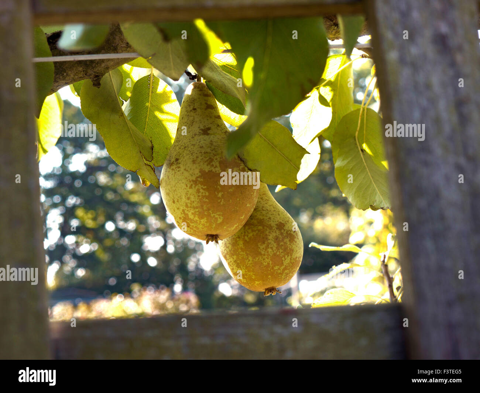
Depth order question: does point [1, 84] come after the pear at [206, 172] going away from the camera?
nope
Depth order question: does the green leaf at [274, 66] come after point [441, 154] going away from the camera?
yep
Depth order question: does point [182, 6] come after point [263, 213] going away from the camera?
nope
